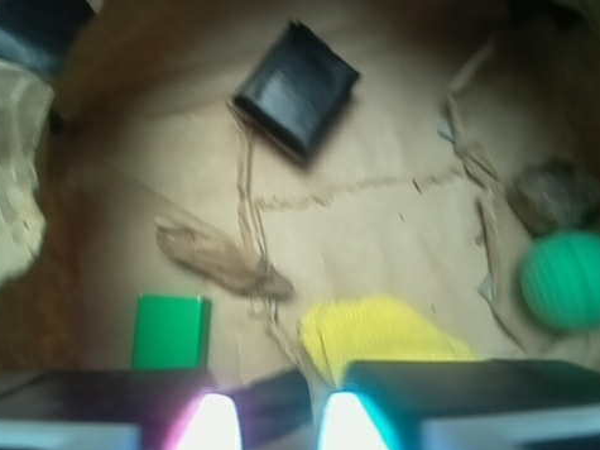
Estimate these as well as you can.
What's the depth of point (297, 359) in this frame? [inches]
Point (297, 359) sits about 7.2 in away.
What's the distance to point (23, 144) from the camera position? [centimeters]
Somewhere near 11.5 cm.
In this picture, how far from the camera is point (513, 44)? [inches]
7.9 in from the camera.
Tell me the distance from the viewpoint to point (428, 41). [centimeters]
I'd estimate 20.7 cm.
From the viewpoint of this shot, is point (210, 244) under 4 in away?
no
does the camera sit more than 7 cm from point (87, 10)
yes
